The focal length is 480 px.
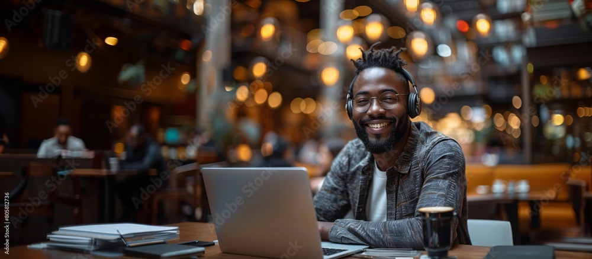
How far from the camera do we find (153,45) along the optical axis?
771 centimetres

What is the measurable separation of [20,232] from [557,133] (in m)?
7.02

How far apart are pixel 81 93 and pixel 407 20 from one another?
10.6m

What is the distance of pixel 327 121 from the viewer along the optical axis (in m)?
13.6

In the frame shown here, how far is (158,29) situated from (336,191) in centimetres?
626

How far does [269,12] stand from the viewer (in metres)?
16.2

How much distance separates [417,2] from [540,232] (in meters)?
3.12

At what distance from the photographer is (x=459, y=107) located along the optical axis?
72.7ft

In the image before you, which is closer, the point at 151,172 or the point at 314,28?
the point at 151,172

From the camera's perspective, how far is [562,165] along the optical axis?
239 inches

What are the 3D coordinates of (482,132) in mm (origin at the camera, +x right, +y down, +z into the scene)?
(6486, 103, 16781)

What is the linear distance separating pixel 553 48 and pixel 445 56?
11.7 meters

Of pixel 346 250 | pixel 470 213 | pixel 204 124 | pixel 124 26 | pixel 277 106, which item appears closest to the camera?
pixel 346 250

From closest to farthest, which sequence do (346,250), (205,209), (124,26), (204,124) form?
(346,250), (205,209), (124,26), (204,124)

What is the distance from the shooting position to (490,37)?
12.9 m

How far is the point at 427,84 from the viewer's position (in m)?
19.5

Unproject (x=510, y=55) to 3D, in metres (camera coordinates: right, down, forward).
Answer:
(6.33, -2.19, 14.25)

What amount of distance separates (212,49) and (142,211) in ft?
19.6

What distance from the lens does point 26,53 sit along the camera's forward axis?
466cm

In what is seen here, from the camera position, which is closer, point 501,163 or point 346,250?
point 346,250

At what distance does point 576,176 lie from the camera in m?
5.82

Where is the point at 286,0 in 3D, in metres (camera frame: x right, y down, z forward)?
(-0.33, -4.58, 17.08)

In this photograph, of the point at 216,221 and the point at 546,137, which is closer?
the point at 216,221
